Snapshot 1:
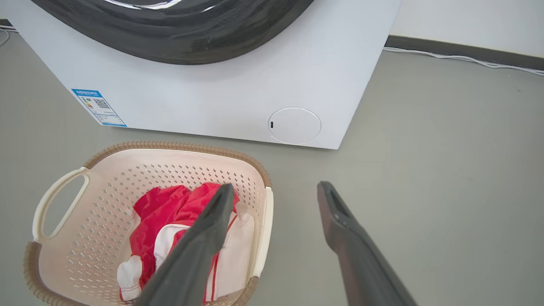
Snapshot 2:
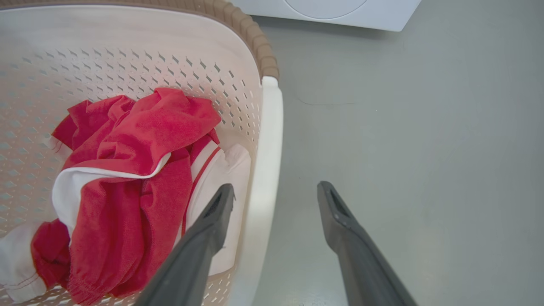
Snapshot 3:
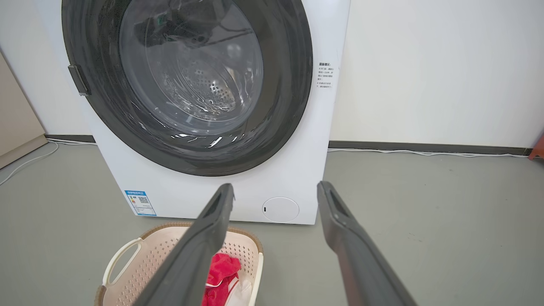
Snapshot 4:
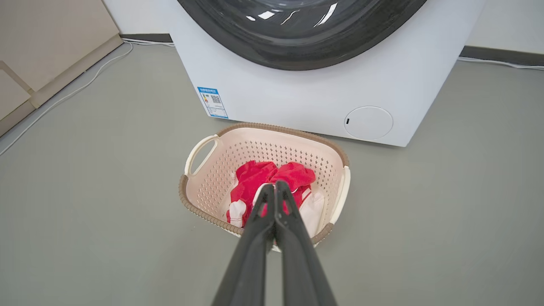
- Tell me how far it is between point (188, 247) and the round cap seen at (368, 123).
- approx. 20.3 inches
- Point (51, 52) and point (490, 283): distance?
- approx. 69.5 inches
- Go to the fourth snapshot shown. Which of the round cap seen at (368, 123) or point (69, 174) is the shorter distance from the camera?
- the round cap seen at (368, 123)
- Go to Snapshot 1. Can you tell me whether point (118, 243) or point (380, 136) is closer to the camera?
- point (118, 243)
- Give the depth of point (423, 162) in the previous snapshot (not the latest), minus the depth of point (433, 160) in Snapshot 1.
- 18.9 inches
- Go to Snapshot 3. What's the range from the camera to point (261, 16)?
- approx. 14.9 inches
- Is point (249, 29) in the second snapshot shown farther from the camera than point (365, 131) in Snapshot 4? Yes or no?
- no
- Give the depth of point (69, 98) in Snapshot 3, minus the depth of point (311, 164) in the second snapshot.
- 32.6 inches
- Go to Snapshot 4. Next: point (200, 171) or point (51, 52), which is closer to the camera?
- point (200, 171)
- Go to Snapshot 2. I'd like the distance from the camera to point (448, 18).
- approx. 11.6 inches
